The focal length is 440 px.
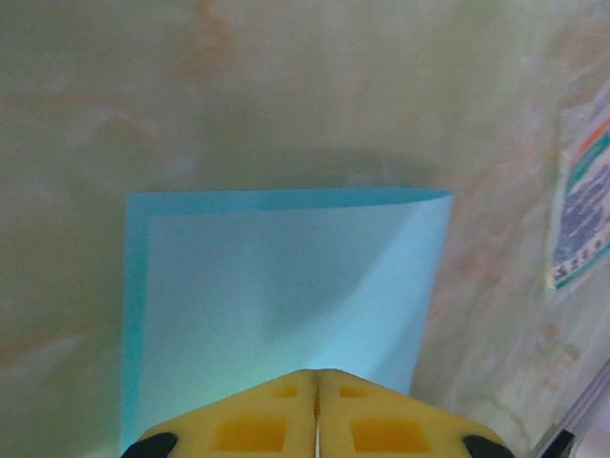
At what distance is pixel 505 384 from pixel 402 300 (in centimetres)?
16.5

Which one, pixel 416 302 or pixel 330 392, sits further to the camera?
pixel 416 302

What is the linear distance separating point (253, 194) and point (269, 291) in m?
0.024

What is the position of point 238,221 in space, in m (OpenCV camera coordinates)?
(-0.014, -0.002, 0.091)

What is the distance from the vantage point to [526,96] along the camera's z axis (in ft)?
0.542

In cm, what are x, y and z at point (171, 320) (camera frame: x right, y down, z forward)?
(-2.7, 1.8, 8.8)

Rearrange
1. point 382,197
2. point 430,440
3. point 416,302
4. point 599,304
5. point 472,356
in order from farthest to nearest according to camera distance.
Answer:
1. point 599,304
2. point 472,356
3. point 416,302
4. point 382,197
5. point 430,440

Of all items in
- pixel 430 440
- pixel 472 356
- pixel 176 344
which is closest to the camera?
pixel 430 440

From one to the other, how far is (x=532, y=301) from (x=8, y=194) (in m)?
0.254

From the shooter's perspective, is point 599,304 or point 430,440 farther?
point 599,304

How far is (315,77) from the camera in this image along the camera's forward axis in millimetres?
96

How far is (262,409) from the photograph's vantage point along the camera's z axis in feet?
0.235

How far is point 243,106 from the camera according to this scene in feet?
0.282

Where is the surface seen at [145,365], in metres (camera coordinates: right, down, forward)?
(-0.032, 0.027, 0.088)

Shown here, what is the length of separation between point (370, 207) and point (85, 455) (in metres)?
0.083

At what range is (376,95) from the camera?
0.110m

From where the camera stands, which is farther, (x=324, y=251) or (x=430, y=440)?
(x=324, y=251)

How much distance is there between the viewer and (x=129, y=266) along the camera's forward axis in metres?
0.080

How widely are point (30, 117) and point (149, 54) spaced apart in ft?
0.068

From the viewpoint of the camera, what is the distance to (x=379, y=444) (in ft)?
0.235

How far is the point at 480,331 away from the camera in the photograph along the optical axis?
0.666 feet

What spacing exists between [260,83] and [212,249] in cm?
3.5

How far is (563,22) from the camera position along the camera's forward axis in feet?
0.551
